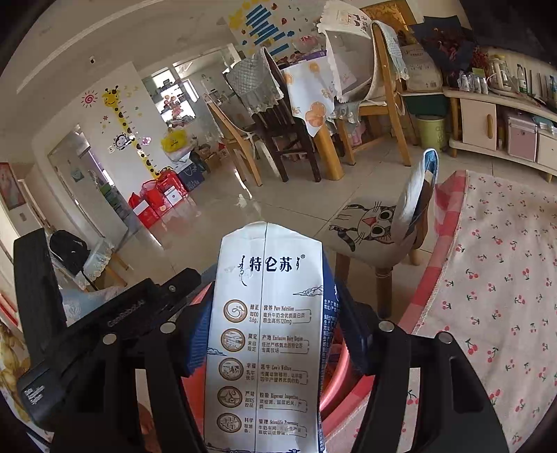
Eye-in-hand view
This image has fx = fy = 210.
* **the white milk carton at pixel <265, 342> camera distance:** 0.08 meters
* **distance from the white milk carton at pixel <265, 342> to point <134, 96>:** 3.48 meters
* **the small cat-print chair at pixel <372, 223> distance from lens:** 0.57 meters
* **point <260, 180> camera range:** 1.79 meters
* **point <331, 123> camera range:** 1.26 meters
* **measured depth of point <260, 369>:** 0.08 meters
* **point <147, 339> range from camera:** 0.06 meters
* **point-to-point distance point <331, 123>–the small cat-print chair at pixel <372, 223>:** 0.98 meters
